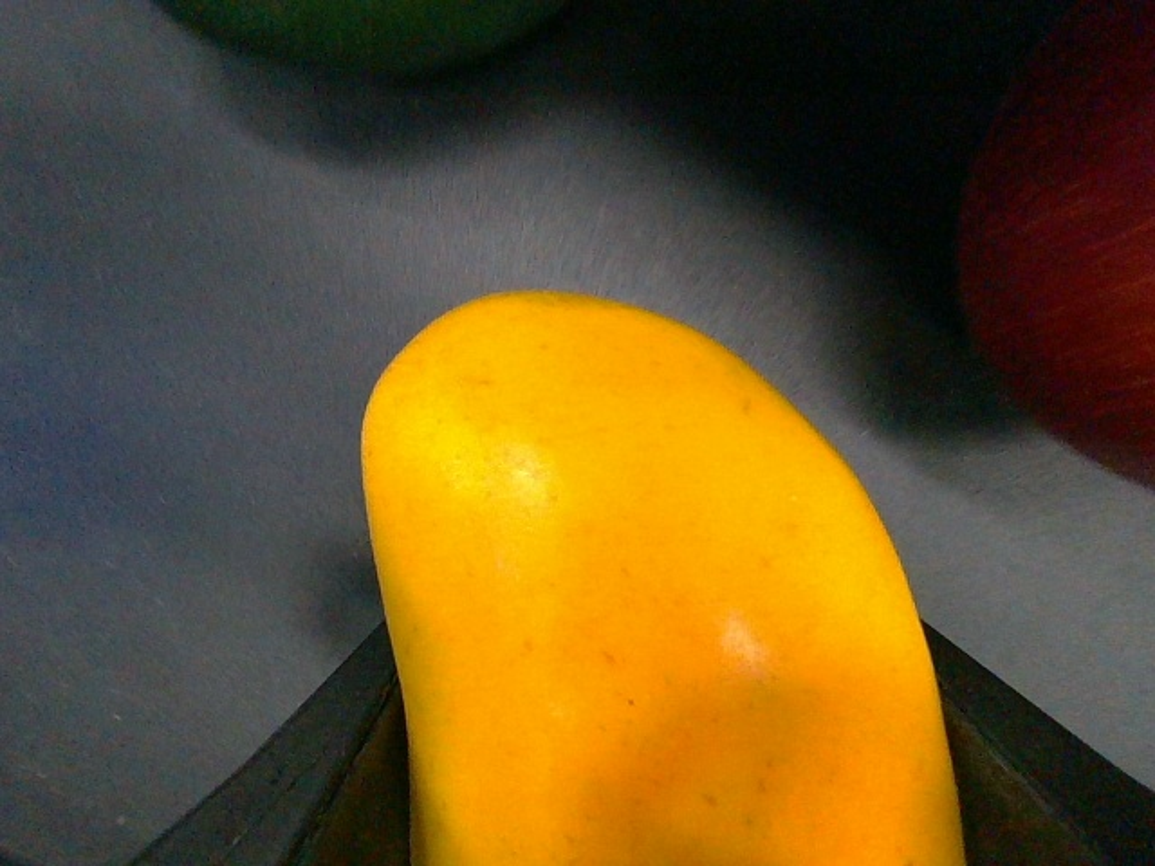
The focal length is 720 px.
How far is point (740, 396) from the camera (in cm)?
7.9
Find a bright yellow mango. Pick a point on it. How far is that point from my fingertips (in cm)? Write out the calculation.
Where the fingertips would meet: pixel (635, 602), depth ≈ 10.0 cm
Bright yellow mango: pixel (650, 598), depth ≈ 6.7 cm
Forward = object depth − fingertip depth = 6.7 − 10.0 = -3.3 cm
Right of the fingertips ≈ -0.1 cm
Down from the fingertips ≈ -0.8 cm
Distance = √(forward² + right² + down²) = √((-3.3)² + (-0.1)² + (-0.8)²) = 3.4 cm
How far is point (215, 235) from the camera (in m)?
0.14
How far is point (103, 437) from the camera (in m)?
0.14
